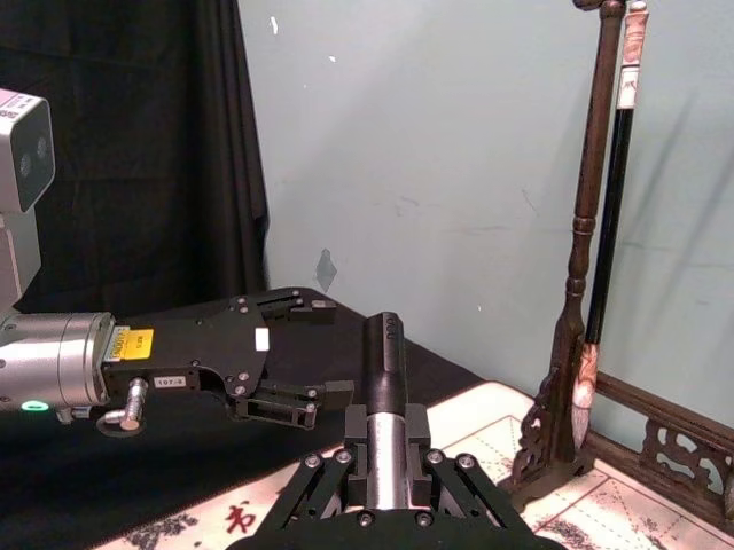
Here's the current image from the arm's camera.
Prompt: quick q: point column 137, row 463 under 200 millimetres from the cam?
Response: No

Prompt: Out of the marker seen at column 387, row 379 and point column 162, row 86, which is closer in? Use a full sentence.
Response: Of the marker seen at column 387, row 379 and point column 162, row 86, the lower depth value goes to the marker seen at column 387, row 379.

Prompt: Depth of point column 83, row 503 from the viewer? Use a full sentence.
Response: The estimated depth of point column 83, row 503 from the camera is 33.1 centimetres.

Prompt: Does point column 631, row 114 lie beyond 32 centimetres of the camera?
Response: No

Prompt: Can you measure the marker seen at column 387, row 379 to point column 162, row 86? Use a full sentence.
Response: The marker seen at column 387, row 379 and point column 162, row 86 are 79.1 centimetres apart.

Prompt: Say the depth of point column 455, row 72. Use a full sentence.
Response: From where the picture was taken, point column 455, row 72 is about 46.1 centimetres away.

